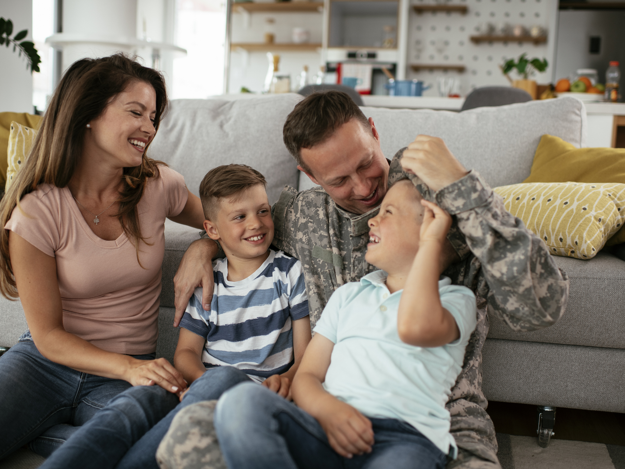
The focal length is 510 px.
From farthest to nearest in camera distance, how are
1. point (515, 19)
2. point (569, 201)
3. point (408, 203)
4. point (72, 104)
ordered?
point (515, 19)
point (569, 201)
point (72, 104)
point (408, 203)

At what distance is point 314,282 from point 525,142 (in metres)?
1.13

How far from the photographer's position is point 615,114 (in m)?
3.84

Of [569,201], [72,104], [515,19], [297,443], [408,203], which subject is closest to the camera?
[297,443]

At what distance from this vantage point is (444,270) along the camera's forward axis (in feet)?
3.37

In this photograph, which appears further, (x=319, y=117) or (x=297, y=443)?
(x=319, y=117)

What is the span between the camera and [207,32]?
655 cm

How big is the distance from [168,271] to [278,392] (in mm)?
639

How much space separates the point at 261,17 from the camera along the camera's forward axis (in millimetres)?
6258

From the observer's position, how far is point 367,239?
119cm

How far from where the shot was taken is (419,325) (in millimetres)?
808

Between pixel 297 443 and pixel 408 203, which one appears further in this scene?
pixel 408 203

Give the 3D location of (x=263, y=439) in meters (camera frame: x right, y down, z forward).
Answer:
(-0.07, 0.29, 0.73)

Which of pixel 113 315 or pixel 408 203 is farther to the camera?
pixel 113 315

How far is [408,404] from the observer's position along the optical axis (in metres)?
0.84

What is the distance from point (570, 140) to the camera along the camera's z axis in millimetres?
1914

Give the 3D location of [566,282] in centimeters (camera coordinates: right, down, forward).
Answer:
(44, 8, 89)

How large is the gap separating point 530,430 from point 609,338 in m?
0.35

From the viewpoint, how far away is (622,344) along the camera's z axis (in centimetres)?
132

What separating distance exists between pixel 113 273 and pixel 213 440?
57 centimetres

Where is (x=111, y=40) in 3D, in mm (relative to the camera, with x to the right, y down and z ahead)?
(-1559, -1506, 3947)

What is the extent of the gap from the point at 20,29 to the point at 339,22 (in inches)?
130

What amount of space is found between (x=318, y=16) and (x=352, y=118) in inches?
219
